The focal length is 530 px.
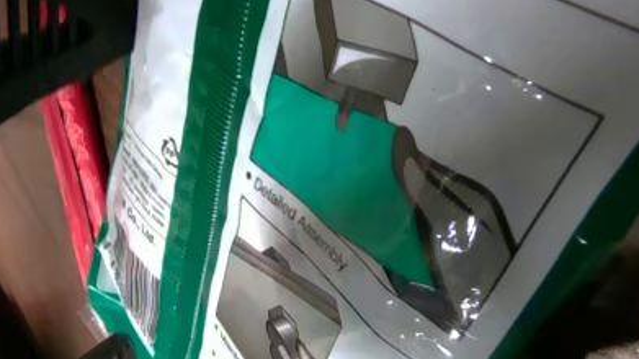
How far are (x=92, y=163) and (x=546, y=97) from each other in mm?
170

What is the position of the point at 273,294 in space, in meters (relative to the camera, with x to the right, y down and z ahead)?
(-0.010, 0.025, 0.116)

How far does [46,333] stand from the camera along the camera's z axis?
342 mm

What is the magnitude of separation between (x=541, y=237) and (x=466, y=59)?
0.088 ft

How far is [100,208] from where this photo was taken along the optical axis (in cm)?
20.1

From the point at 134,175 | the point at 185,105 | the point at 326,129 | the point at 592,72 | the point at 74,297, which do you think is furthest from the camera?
the point at 74,297

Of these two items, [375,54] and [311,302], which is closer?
[375,54]

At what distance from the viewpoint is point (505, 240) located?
77mm

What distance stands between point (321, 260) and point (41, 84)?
84 millimetres

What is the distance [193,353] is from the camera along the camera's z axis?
14.8 centimetres

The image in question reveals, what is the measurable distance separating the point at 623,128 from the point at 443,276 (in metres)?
0.03

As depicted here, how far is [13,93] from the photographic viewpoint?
12.4 centimetres

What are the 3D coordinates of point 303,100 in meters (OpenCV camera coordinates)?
(-0.003, -0.014, 0.096)

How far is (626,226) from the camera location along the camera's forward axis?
0.07 m

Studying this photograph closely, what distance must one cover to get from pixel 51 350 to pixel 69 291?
9.8 cm

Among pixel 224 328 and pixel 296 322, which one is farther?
pixel 224 328

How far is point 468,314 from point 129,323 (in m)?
0.13

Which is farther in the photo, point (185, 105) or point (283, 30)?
point (185, 105)

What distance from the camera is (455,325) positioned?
86 mm

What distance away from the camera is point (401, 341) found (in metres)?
0.09

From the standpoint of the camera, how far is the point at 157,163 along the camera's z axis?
0.448 feet

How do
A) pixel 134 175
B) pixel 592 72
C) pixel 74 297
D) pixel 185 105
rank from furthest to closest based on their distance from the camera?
pixel 74 297, pixel 134 175, pixel 185 105, pixel 592 72

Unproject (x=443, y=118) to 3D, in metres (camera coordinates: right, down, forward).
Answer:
(0.018, -0.009, 0.078)
